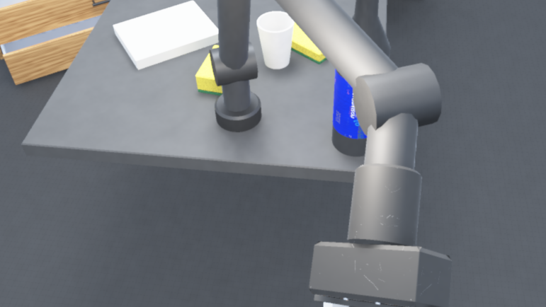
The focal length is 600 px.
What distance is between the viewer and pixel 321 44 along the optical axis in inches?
23.40

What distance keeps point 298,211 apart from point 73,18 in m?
1.139

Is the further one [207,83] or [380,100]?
[207,83]

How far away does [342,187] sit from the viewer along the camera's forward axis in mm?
1825

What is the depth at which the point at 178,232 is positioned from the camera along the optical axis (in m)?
1.729

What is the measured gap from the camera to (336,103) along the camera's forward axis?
90.5 centimetres

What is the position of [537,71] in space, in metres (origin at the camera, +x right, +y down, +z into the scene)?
(0.966, -0.301, 2.182)

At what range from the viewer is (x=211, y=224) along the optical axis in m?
1.744

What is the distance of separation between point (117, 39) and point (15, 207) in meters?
0.866

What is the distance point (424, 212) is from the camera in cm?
174.8

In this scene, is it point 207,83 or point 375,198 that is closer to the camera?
point 375,198

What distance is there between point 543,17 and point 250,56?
6.307ft

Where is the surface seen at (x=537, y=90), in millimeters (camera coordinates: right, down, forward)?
(933, -223, 2108)

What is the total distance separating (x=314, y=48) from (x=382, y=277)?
0.686m

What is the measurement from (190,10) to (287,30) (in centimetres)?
27.3

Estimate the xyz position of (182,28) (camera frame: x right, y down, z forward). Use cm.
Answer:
(-18.0, -24.8, 118.2)

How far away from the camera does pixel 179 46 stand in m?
1.142

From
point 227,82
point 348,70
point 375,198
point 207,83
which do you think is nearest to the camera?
point 375,198

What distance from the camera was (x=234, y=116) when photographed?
0.977 meters

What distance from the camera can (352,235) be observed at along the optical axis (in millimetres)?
529

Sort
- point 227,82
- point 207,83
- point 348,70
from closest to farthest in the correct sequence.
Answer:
point 348,70
point 227,82
point 207,83

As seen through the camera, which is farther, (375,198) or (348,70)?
(348,70)

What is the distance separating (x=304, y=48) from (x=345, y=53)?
1.831 feet
